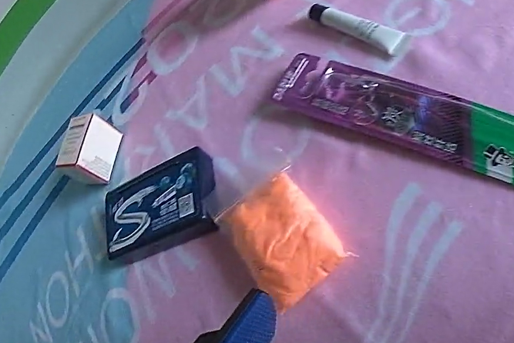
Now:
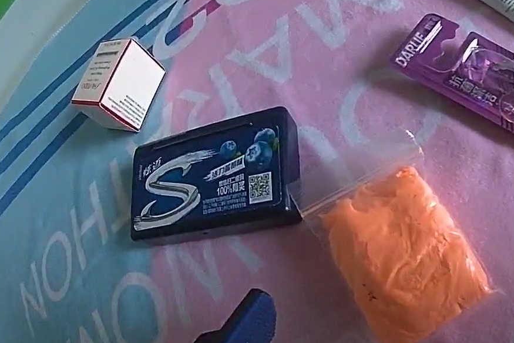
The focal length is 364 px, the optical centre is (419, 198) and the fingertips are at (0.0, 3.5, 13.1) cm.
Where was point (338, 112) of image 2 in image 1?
[241, 144]
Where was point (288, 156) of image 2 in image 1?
[202, 180]
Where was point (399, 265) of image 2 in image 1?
[274, 242]
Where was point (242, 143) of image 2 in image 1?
[173, 176]
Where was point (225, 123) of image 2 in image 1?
[162, 165]
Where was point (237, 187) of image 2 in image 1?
[172, 208]
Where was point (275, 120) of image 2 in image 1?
[193, 157]
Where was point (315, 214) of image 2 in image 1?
[223, 218]
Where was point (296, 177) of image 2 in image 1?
[208, 193]
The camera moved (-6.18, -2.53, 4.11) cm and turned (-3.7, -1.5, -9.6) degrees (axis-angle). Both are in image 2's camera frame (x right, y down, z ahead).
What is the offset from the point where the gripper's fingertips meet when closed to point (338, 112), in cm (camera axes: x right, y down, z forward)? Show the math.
In image 1: (241, 144)
Lens distortion: too large to triangulate
Estimated depth ~ 16.9 cm
Right of the camera ~ -3.9 cm
Down from the camera ~ -4.1 cm
Offset = (right, down, depth) - fingertips = (-3.9, -4.1, 16.9) - (0.0, 3.5, 13.1) = (-3.9, -7.6, 3.8) cm
Between the fingers? no
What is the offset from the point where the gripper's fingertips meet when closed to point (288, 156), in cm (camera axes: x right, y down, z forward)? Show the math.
In image 1: (202, 180)
Lens distortion: too large to triangulate
Estimated depth ~ 14.5 cm
Right of the camera ~ -5.5 cm
Down from the camera ~ -1.8 cm
Offset = (right, down, depth) - fingertips = (-5.5, -1.8, 14.5) - (0.0, 3.5, 13.1) = (-5.5, -5.3, 1.4) cm
Between the fingers? no
